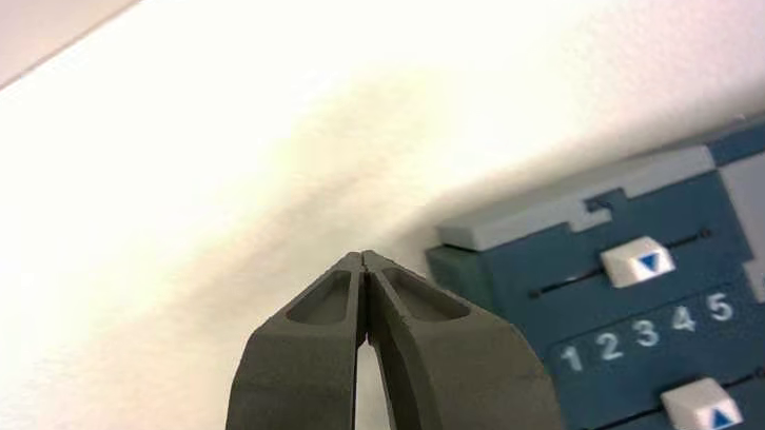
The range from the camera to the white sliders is 16.7 centimetres.
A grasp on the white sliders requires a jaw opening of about 1.5 centimetres.
